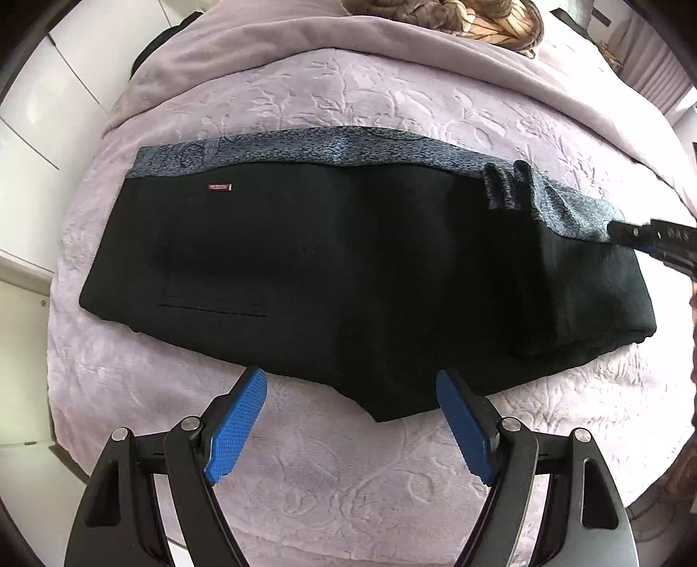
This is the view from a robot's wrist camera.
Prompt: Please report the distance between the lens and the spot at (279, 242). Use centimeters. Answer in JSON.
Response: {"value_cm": 17.9}

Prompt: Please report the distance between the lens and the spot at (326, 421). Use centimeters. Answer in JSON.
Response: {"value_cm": 17.2}

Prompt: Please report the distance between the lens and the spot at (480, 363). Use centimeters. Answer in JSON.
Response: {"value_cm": 16.8}

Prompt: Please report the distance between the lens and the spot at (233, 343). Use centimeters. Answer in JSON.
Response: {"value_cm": 17.6}

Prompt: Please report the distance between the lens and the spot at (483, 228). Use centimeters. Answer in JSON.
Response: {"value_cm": 17.8}

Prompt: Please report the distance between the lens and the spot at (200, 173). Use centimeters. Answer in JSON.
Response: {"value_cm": 18.9}

